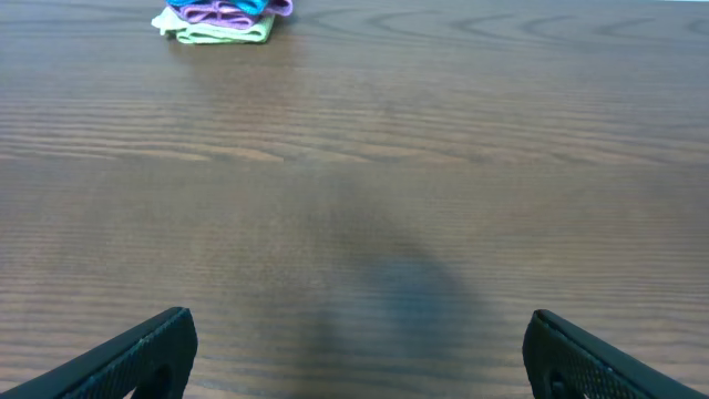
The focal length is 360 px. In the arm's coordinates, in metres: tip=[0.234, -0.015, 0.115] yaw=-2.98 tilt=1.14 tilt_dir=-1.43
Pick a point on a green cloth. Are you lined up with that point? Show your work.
Green cloth: pixel (193, 33)
Where the gripper would land, going straight down: below the picture
Error right in the picture ≈ -0.180 m
Error up in the picture ≈ 0.366 m
Picture right, in the arm's axes = (cos(yaw), sin(yaw)) = (cos(-2.98), sin(-2.98)) = (-0.987, -0.161)
Picture up, in the arm's axes = (-sin(yaw), cos(yaw)) = (0.161, -0.987)
Move = error right · picture right + error up · picture up = -0.180 · (-0.987, -0.161) + 0.366 · (0.161, -0.987) = (0.237, -0.332) m
Goal = tip + move = (0.234, -0.015) + (0.237, -0.332) = (0.471, -0.347) m
Length of the move = √(0.237² + (-0.332)²) = 0.408 m
Lined up (within 0.02 m)? 0.408 ≥ 0.02, so no
